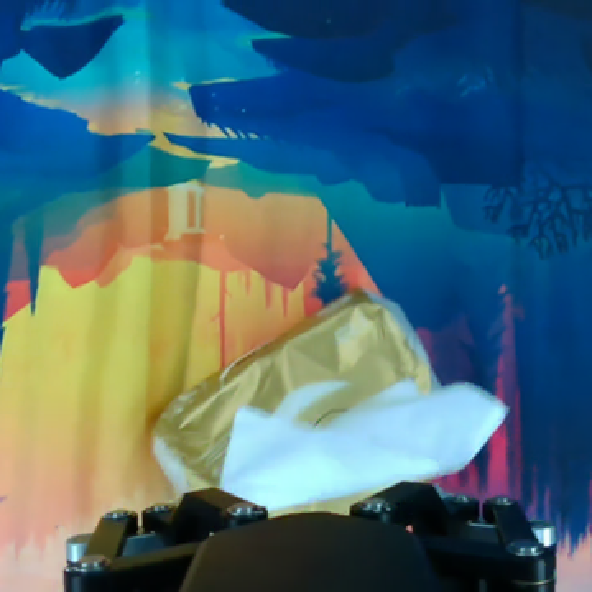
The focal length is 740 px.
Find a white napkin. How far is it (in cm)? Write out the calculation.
Location: (411, 436)
Opposite edges: (226, 462), (502, 404)
Size in pixels = √((502 - 226)² + (462 - 404)²) = 282 px
Physical size ≈ 12.2 cm
Distance from the camera = focal length · physical size / size in pixels = 740 · 12.2 / 282 = 32.0 cm
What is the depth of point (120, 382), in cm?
39.3
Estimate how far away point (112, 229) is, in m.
0.39
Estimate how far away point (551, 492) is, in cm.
40.9
